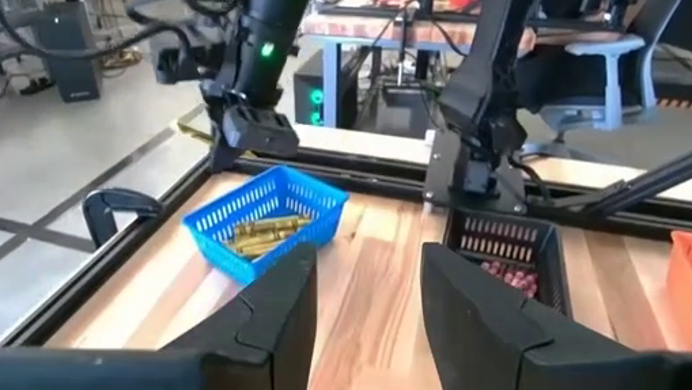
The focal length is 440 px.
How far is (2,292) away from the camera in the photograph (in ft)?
5.184

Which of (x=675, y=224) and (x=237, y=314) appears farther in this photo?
(x=675, y=224)

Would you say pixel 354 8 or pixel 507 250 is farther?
pixel 354 8

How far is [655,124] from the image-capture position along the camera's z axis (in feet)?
9.481

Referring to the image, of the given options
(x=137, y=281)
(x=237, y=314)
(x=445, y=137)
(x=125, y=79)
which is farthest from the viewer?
(x=125, y=79)

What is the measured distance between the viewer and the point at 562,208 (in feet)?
1.786

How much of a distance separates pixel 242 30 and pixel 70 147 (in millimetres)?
2700

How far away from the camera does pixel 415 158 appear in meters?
0.696

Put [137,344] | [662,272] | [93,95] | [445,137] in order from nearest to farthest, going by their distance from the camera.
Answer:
[137,344] < [662,272] < [445,137] < [93,95]

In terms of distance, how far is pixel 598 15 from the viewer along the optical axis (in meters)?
1.466

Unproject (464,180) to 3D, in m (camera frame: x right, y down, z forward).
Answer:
(0.147, -0.019, 0.553)

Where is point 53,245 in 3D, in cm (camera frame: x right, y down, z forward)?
(-123.0, 21.1, 180.6)

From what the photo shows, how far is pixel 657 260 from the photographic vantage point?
505 mm

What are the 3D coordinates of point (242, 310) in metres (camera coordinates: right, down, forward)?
(-0.016, 0.018, 0.068)

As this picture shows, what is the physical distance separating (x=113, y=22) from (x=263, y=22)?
4538mm

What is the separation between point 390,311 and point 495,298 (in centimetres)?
37.1

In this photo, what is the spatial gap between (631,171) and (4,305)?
1912 mm

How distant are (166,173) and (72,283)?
2013 millimetres

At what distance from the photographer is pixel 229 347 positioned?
0.190ft

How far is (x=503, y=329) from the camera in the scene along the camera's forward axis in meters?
0.066

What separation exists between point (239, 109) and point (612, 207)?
1.464ft

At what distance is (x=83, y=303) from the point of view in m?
0.427

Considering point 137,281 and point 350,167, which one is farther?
point 350,167
